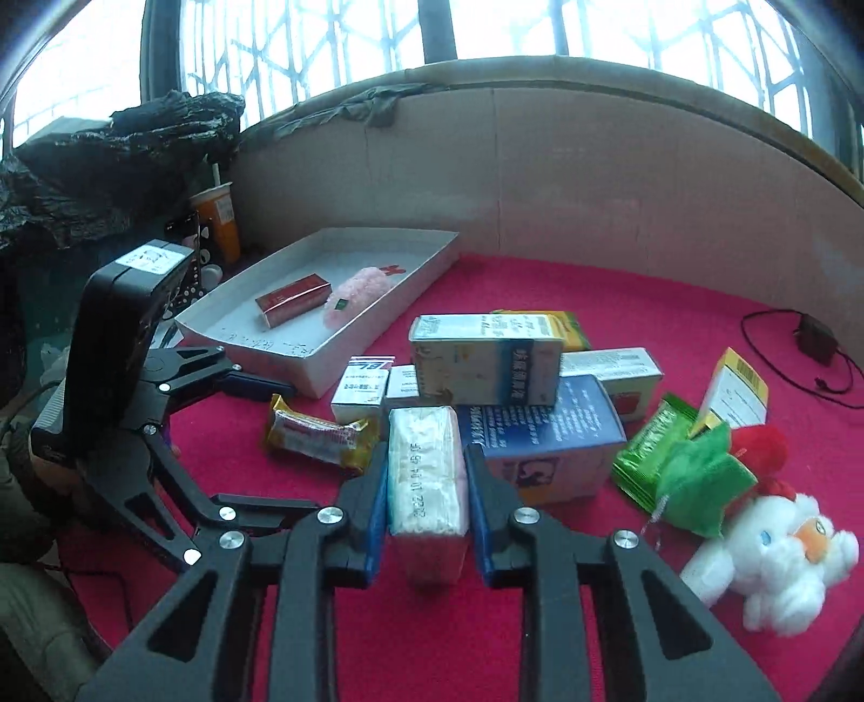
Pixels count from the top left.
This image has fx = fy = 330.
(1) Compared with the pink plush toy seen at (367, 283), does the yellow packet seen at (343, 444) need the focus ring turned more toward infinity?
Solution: no
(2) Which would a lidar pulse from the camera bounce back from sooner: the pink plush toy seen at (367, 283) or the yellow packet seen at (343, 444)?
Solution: the yellow packet
